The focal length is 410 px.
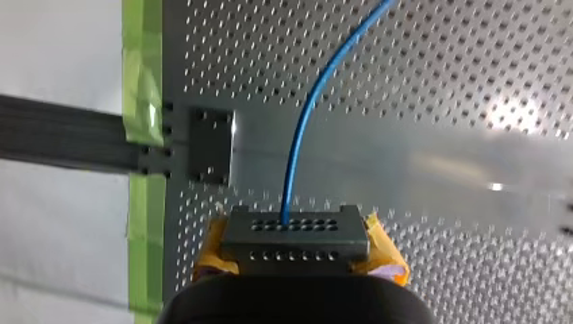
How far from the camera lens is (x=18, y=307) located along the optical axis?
0.62 meters

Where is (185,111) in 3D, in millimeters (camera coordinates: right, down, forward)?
(-128, -77, 508)

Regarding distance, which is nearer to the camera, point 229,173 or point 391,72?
point 391,72

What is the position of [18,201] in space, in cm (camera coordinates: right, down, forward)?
(-37.9, 4.0, 57.3)

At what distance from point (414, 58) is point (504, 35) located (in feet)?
0.32

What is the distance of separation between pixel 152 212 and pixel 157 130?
11.3 cm

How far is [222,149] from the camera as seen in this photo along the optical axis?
1.674 feet

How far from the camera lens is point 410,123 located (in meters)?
0.48

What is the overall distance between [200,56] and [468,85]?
31.2 cm

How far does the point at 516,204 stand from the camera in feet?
1.59

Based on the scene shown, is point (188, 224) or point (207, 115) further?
point (188, 224)

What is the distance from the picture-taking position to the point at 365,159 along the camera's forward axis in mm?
495

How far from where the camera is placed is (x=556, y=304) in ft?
1.67

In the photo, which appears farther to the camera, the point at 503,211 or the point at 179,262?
the point at 179,262

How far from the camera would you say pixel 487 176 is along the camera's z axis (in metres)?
0.48

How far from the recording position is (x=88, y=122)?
1.746ft

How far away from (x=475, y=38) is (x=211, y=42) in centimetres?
29.7

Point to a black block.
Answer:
(295, 243)
